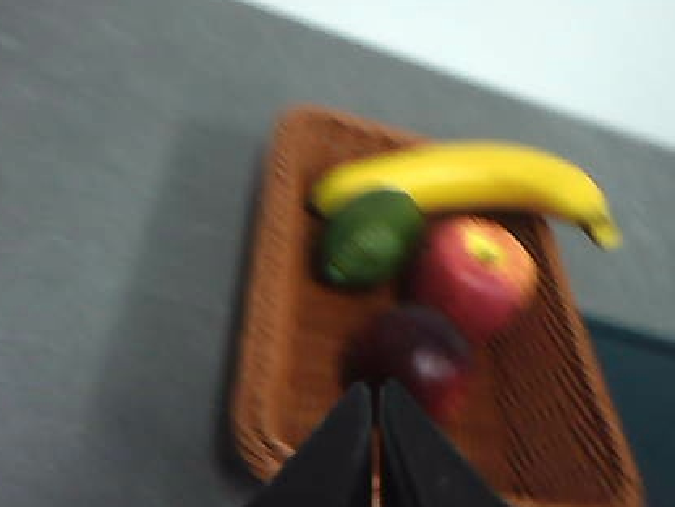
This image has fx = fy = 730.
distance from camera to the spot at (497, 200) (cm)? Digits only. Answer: 48.0
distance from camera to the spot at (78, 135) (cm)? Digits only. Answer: 48.8
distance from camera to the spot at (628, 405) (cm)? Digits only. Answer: 47.8
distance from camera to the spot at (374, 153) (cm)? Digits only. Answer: 51.1
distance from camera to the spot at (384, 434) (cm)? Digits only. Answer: 10.6
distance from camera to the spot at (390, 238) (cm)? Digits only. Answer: 42.4
